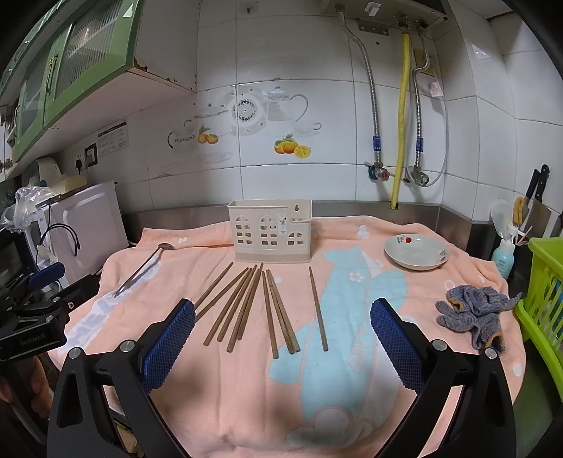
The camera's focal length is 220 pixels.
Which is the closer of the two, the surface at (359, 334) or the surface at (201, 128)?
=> surface at (359, 334)
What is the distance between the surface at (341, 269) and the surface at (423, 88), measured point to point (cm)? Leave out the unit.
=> 60.8
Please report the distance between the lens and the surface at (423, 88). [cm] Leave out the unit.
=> 43.1
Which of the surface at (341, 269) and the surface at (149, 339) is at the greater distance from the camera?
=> surface at (341, 269)
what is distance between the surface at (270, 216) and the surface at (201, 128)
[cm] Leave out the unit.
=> 34.8
